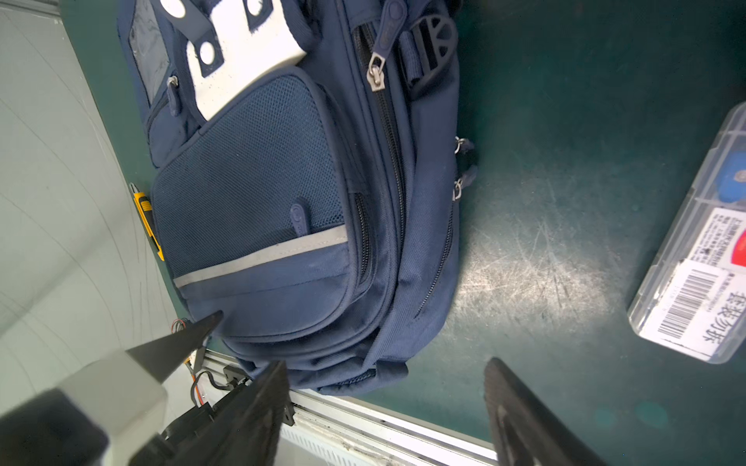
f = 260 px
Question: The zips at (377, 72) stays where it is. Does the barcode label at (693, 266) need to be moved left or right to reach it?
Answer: left

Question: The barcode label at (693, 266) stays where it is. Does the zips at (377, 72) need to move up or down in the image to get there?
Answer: down

